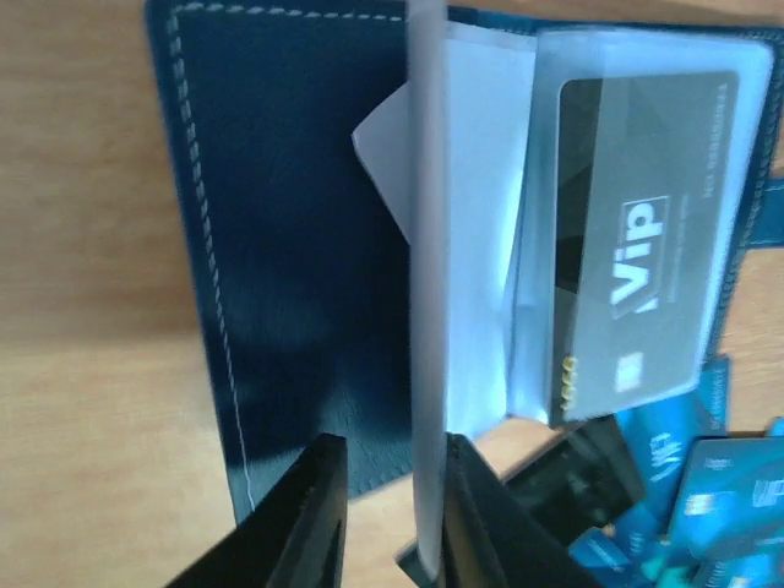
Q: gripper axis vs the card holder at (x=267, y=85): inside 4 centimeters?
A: No.
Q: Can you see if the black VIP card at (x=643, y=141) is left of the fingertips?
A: No.
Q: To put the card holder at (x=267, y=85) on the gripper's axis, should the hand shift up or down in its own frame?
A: up
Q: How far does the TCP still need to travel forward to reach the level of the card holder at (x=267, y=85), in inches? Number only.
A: 1.0
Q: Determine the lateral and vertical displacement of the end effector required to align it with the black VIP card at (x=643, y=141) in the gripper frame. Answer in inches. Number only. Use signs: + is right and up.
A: [2.2, 2.2]
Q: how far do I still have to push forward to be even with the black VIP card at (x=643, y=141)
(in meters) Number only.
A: 0.043
